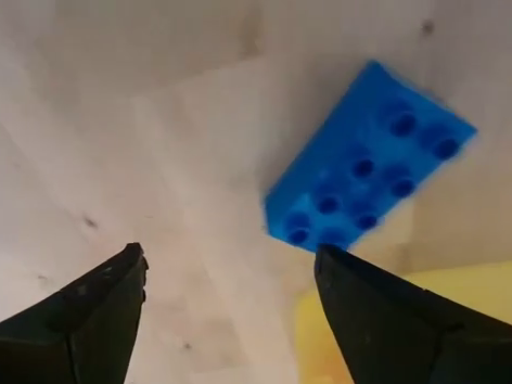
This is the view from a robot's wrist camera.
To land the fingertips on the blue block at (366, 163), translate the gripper 4 centimeters right, 3 centimeters up and 0 centimeters forward.
